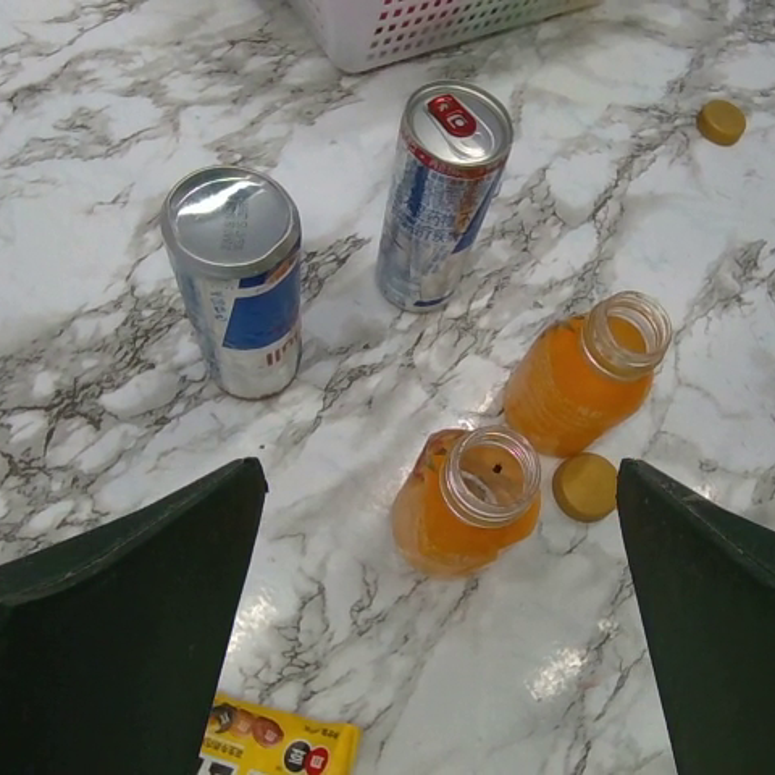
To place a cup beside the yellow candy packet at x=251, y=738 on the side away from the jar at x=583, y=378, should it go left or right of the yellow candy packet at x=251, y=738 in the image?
left

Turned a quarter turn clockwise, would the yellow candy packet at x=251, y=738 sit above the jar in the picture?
yes

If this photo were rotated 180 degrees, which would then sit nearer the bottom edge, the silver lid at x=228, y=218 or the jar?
the silver lid

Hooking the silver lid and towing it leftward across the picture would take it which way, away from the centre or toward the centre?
away from the centre

